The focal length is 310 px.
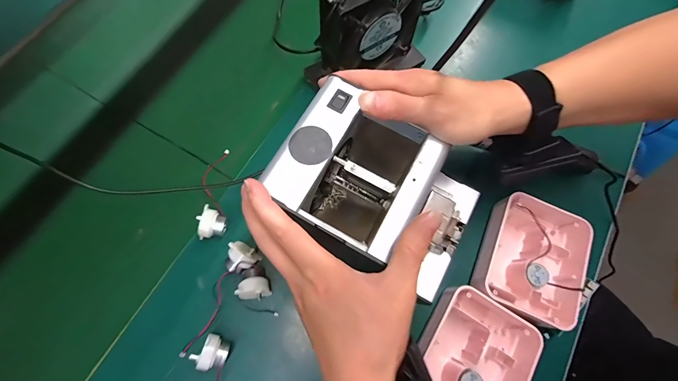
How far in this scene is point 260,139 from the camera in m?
0.434

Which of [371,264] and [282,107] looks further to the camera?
[282,107]

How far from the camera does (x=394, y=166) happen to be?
12.91 inches

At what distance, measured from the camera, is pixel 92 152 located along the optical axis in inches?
16.96

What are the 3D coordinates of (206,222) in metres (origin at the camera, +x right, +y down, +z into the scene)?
(-0.149, 0.036, 0.354)

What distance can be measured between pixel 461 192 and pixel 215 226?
26.8 centimetres

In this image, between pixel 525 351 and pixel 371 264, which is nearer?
pixel 371 264

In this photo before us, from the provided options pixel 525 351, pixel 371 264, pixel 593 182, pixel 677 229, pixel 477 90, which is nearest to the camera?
pixel 371 264

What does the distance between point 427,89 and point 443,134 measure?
0.038 metres

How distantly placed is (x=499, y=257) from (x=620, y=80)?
21.4 cm

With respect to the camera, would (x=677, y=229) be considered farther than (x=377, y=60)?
Yes

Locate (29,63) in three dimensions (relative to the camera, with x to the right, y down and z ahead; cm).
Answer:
(-45.1, -18.6, 45.9)

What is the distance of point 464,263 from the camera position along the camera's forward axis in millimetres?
379

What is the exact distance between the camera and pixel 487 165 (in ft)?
1.339

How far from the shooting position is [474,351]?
1.048 feet

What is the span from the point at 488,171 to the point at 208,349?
1.266ft

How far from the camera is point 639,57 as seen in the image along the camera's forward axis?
24.1cm

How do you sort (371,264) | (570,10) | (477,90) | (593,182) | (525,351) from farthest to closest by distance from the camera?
(570,10)
(593,182)
(525,351)
(477,90)
(371,264)

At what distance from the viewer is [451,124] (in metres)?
0.248

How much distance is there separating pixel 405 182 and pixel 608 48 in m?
0.190

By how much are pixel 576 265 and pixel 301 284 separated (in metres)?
0.312

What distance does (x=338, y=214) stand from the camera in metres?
0.346

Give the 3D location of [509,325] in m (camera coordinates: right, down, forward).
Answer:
(0.190, 0.150, 0.350)
